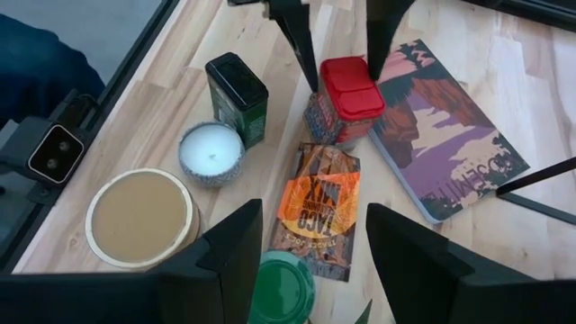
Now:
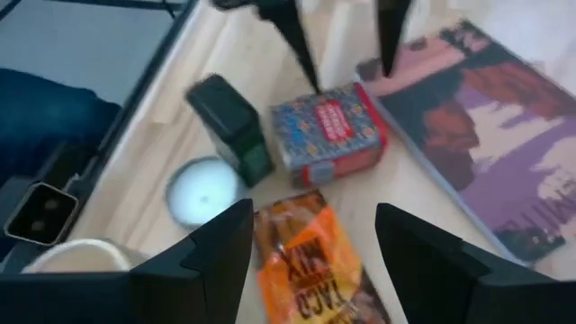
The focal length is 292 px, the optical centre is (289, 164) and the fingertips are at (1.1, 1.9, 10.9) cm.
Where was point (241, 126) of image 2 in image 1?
[253, 99]
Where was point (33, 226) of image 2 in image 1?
[49, 163]
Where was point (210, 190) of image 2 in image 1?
[217, 150]
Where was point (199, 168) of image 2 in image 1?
[208, 130]
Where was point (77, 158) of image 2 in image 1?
[83, 108]
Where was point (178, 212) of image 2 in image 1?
[189, 164]
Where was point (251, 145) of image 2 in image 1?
[257, 115]
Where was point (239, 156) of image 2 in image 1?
[246, 123]
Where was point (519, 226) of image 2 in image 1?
[436, 196]
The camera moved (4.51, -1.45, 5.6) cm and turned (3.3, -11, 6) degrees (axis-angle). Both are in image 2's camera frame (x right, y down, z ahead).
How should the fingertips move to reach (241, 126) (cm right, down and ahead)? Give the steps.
Match in image 1: (253, 99)
Lens distortion: small
Without the rotation = (253, 99) rotated by (-3.3, 11, -6) degrees = (304, 118)
Parallax in x = 304 - 241 = 63 px
Pixels from centre = 304 - 289 = 15 px
Depth = (focal length * move right - pixels from centre * move ahead) / parallax = (292 * 4.51 - 15 * 5.6) / 63 = (1316.92 - 84) / 63 = 1232.92 / 63 = 19.6 cm
Right of the camera = (x - centre x) * depth / focal length = (241 - 289) * 19.6 / 292 = -3.2 cm
Down from the camera = (y - centre y) * depth / focal length = (126 - 164) * 19.6 / 292 = -2.6 cm
Offset = (right, down, depth) - fingertips = (-3.2, -2.6, 19.6) - (1.1, 1.9, 10.9) = (-4.3, -4.5, 8.7) cm
Between the fingers? no
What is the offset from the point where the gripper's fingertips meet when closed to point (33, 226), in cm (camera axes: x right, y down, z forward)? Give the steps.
Match in image 1: (49, 163)
Lens distortion: small
Without the rotation = (49, 163) rotated by (-3.3, 11, -6) degrees = (132, 198)
Parallax in x = 132 - 33 = 99 px
Pixels from centre = 132 - 289 = -157 px
Depth = (focal length * move right - pixels from centre * move ahead) / parallax = (292 * 4.51 - (-157) * 5.6) / 99 = (1316.92 - (-879.2)) / 99 = 2196.12 / 99 = 22.2 cm
Right of the camera ≈ -19.7 cm
Down from the camera ≈ 4.8 cm
Offset = (right, down, depth) - fingertips = (-19.7, 4.8, 22.2) - (1.1, 1.9, 10.9) = (-20.8, 2.9, 11.3) cm
Between the fingers? no
